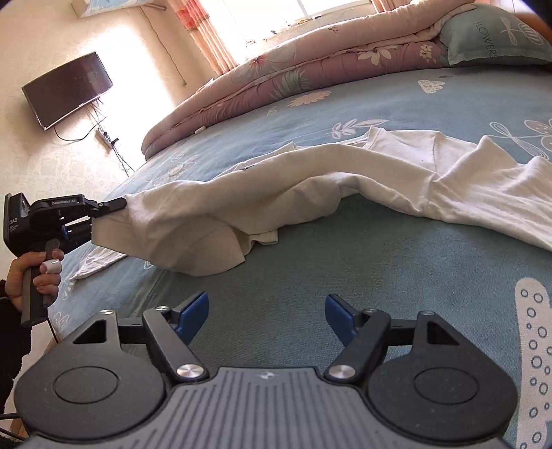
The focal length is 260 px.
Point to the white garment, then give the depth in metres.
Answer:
(345, 180), 0.234 metres

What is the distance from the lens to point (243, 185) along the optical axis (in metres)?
0.242

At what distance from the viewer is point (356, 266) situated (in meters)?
0.213

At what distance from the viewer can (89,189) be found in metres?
1.568

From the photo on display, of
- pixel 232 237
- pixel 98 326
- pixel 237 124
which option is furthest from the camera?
pixel 237 124

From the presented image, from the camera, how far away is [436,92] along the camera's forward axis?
40.7cm

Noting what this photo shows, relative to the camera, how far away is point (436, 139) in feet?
0.883

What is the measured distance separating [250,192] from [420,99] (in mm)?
440

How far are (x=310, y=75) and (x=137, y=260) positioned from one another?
32.82 inches

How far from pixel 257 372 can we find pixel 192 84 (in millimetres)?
3009

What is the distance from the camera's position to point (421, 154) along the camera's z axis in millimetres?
266

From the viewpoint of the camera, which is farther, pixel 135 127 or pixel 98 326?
pixel 135 127

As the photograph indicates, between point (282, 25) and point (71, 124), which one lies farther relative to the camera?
point (282, 25)

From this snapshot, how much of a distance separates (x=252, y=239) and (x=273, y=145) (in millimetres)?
316

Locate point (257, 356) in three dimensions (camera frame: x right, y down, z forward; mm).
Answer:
(-8, 96, 192)

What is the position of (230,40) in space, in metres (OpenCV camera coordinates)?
(-0.376, -2.040, 2.070)

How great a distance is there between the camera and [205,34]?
6.509ft

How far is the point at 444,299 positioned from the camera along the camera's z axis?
5.99 inches
